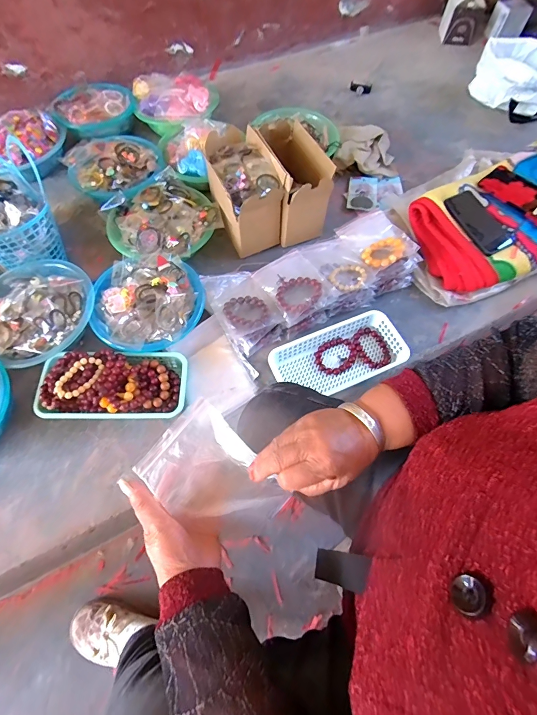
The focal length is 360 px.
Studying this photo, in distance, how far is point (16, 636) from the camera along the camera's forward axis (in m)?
0.701

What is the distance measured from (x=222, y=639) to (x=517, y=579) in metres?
0.232

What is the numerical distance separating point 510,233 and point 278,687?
0.913m

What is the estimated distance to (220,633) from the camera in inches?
12.03

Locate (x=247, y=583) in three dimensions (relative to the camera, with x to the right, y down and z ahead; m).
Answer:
(-0.043, 0.454, 0.725)

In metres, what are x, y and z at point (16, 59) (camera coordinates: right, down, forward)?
(-0.696, -0.823, 0.995)

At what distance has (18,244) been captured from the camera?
0.717 meters

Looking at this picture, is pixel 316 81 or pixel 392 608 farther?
pixel 316 81

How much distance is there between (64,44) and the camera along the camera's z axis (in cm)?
102.0

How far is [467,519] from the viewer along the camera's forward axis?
242mm

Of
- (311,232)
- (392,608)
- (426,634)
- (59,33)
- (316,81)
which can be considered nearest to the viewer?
(426,634)

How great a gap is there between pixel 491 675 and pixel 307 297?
595mm

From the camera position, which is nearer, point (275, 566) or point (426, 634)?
point (426, 634)

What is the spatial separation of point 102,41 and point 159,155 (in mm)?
469

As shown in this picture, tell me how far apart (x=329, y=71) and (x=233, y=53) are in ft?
1.096

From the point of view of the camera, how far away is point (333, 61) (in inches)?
50.45

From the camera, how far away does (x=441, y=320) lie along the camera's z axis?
2.652ft

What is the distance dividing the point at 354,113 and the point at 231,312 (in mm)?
912

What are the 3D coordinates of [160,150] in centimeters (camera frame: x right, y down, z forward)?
(-27.8, -53.5, 92.8)

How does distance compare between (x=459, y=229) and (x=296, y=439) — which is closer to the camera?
(x=296, y=439)

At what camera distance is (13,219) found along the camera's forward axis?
0.719 m

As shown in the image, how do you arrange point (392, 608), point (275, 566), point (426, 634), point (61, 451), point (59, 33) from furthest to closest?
point (59, 33), point (275, 566), point (61, 451), point (392, 608), point (426, 634)

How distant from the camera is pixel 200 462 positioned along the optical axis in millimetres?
428
